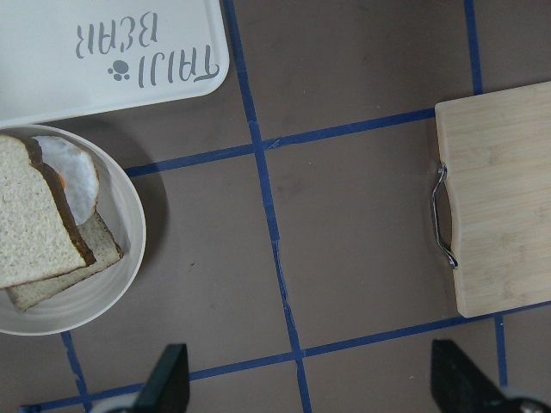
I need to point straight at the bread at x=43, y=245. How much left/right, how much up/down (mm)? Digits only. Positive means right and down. [-222, -1]
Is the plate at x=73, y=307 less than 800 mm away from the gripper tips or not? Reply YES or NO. YES
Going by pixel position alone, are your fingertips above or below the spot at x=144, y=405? above
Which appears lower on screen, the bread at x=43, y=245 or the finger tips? the finger tips
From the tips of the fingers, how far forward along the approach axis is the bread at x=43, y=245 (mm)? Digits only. 199
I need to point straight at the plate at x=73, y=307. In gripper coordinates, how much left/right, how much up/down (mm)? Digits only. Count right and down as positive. [-222, 74]
